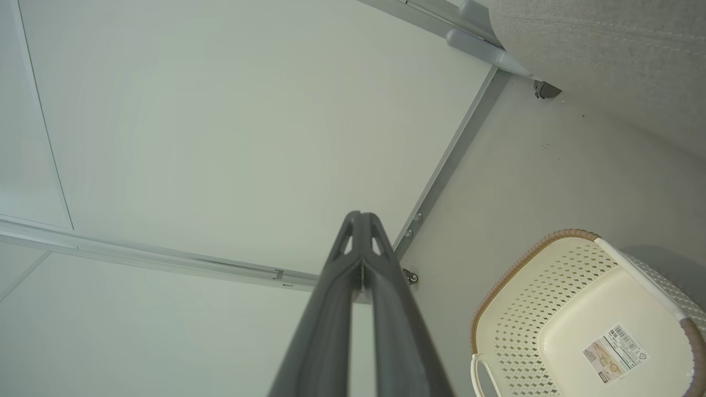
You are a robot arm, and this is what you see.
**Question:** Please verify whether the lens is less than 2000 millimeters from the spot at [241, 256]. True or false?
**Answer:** true

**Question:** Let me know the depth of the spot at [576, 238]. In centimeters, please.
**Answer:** 36.3

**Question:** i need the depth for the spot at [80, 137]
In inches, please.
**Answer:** 30.1

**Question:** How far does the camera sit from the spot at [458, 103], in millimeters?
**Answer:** 792

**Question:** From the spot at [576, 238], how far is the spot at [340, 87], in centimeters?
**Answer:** 62.9

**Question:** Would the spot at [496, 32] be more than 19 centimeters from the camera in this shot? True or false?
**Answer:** true

